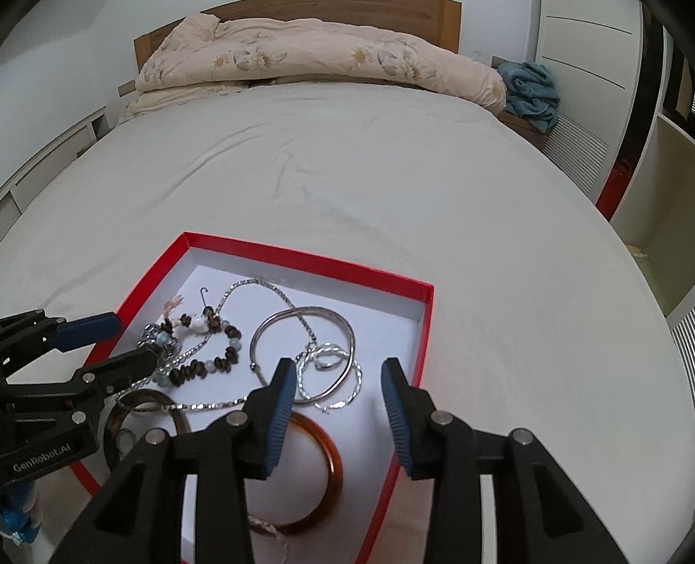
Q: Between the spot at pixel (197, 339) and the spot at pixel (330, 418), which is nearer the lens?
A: The spot at pixel (330, 418) is closer to the camera.
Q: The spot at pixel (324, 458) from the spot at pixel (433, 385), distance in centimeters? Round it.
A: Estimated: 8 cm.
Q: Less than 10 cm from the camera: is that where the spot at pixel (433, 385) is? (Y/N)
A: N
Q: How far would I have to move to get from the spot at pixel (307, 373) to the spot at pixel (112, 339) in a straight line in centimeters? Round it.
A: 14 cm
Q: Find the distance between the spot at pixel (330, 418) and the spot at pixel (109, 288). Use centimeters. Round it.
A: Somewhere around 25 cm.
